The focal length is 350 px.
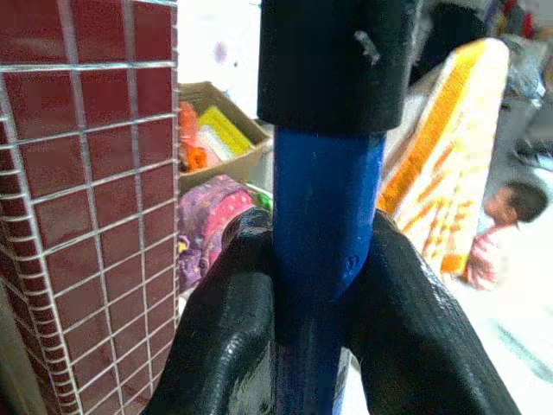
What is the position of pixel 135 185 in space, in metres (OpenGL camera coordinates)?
(-0.141, 0.017, -0.352)

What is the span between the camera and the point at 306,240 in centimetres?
6.2

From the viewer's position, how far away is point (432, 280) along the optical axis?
63mm

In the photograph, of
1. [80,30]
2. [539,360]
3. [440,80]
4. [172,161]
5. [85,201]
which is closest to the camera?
[80,30]

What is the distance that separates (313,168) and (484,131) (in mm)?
912

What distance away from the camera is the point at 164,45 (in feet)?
1.049

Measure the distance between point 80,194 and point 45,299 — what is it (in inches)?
4.02

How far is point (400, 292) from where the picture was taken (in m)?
0.060

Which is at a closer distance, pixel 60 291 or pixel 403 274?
pixel 403 274

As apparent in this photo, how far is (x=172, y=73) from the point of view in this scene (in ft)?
1.114

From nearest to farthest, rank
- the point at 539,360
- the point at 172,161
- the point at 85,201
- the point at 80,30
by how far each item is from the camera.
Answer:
the point at 80,30, the point at 85,201, the point at 172,161, the point at 539,360

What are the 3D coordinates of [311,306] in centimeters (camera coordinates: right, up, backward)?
(0.7, -2.0, -6.9)

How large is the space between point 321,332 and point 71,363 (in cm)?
40.4

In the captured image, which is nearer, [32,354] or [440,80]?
[32,354]

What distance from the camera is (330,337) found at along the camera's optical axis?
0.074m

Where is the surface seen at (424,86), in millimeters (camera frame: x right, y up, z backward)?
(316, 247, -751)

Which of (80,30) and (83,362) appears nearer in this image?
(80,30)

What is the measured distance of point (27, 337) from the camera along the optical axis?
0.357m

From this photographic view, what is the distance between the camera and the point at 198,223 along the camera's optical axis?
685 mm

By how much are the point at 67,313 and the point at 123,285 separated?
6.2 cm

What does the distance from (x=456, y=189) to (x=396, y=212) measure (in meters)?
0.178

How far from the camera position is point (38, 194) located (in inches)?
10.71
